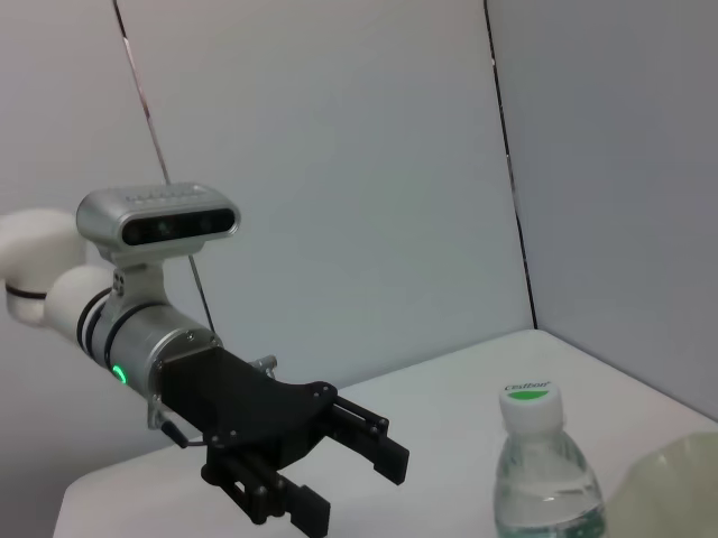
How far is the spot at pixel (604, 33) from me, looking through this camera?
Approximately 0.607m.

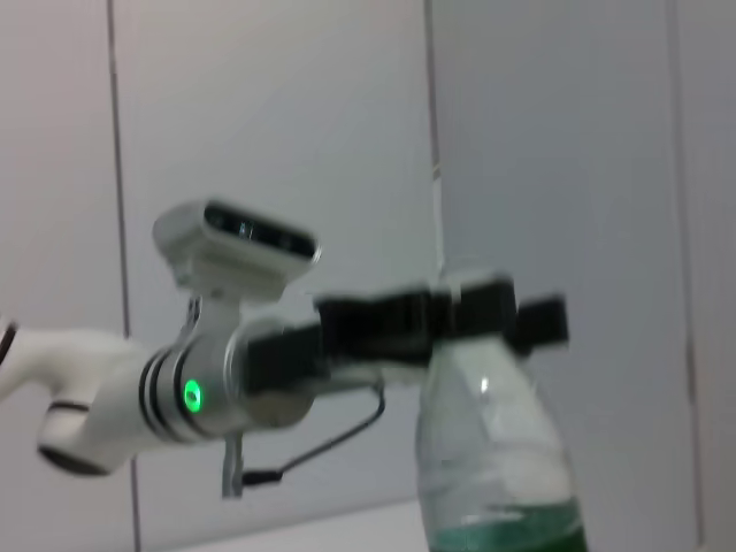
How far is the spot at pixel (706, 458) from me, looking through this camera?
Approximately 0.568m.

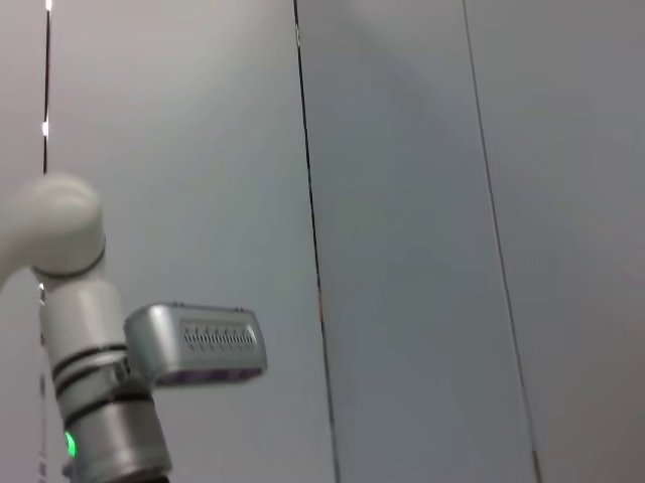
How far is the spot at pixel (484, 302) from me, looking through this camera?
Approximately 0.663m.

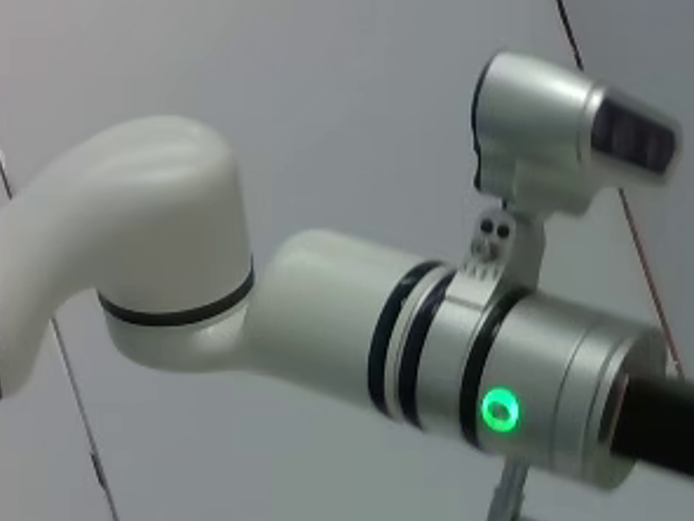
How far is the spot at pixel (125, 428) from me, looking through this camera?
Approximately 0.878m.

